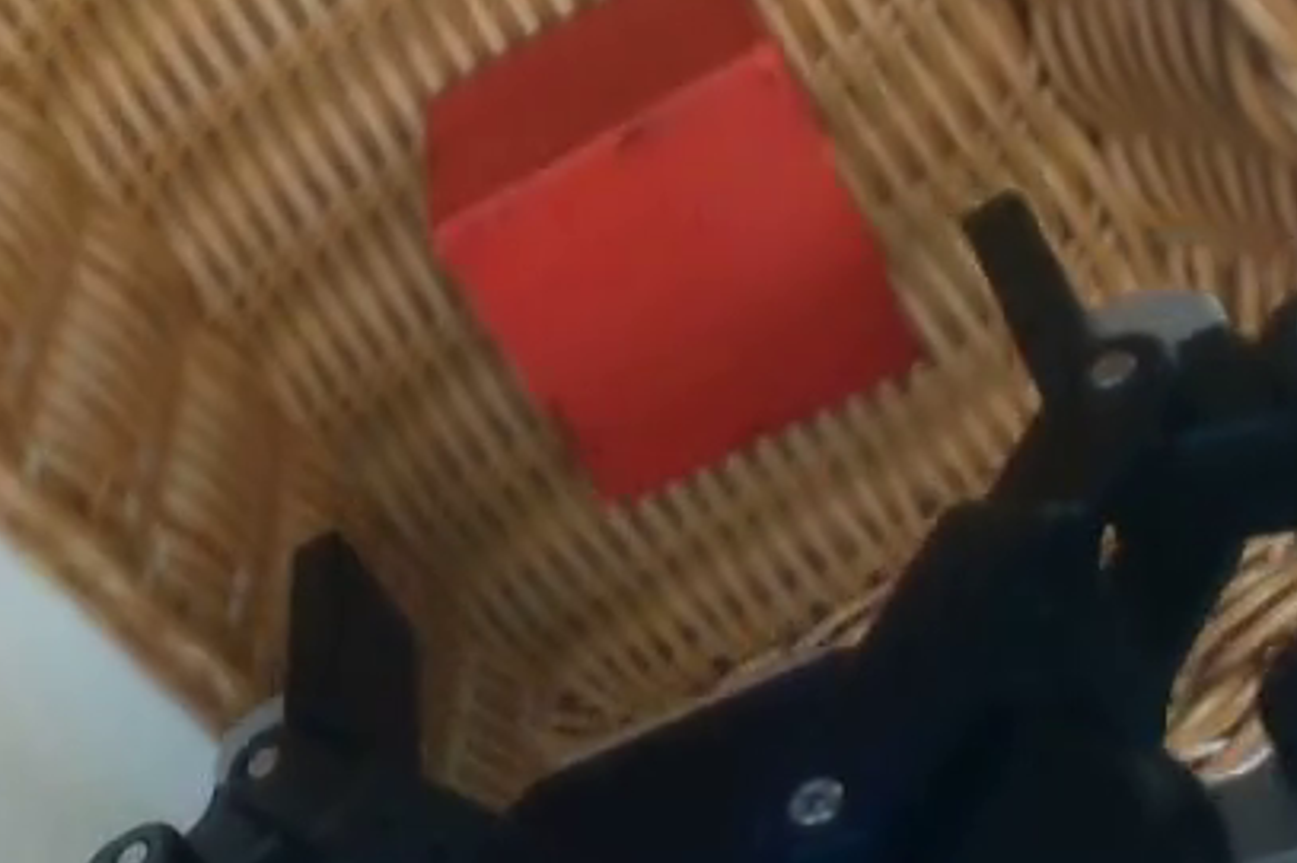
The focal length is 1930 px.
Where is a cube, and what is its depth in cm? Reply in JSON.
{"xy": [664, 218], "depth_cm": 25.2}
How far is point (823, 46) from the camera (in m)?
0.29
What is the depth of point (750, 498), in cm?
33.2
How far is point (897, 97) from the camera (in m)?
0.29
